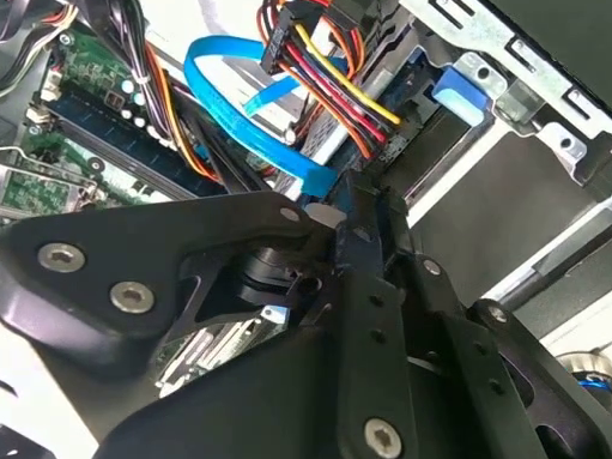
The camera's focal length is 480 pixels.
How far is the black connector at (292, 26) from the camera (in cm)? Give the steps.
Physical size ~ 2.5 cm
Edges: (262, 68), (310, 2)
Size in pixels = sqrt((310 - 262)**2 + (68 - 2)**2) = 82 px
Distance = focal length * physical size / size in pixels = 480 * 2.5 / 82 = 14.6 cm
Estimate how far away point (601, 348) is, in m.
0.421
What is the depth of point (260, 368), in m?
0.073
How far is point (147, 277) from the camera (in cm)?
7.6
